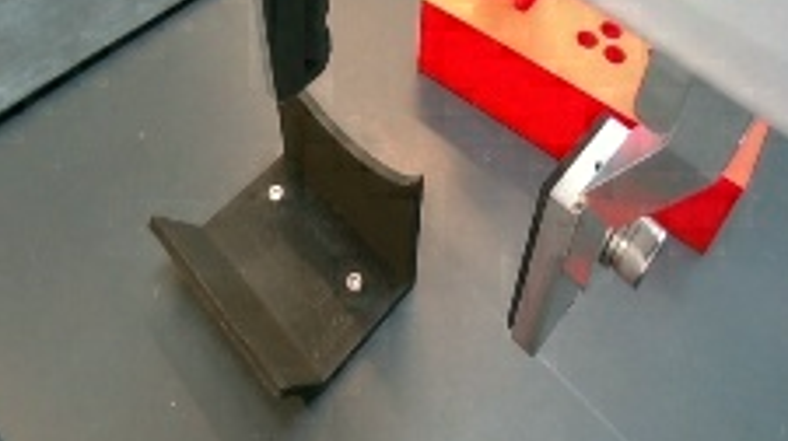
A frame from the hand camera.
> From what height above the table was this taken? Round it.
It's 11 inches up.
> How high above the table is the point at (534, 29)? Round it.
It's 2 inches up.
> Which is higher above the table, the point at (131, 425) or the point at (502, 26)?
It's the point at (502, 26).
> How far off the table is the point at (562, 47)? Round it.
It's 2 inches up.
